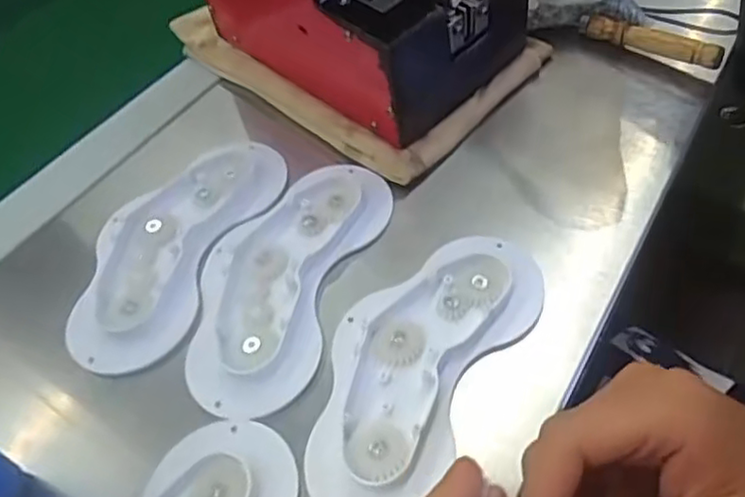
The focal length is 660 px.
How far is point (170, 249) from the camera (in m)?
0.353
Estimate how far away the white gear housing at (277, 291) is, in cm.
34.3
